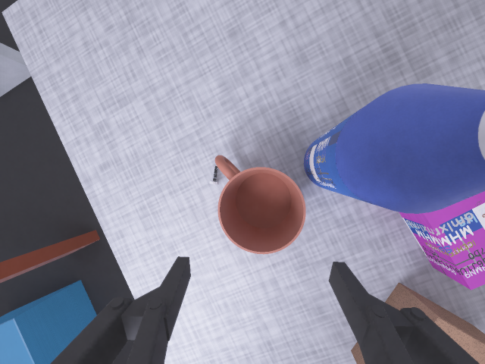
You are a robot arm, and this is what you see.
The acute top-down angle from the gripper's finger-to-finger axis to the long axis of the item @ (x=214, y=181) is 83 degrees.
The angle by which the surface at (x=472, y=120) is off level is 90 degrees.
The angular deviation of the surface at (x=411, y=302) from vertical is 0 degrees.
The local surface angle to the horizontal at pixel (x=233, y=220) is 86 degrees.
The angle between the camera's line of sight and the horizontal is 82 degrees.
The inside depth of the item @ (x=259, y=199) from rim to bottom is 0.066 metres.
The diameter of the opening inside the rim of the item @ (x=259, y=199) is 0.077 metres.
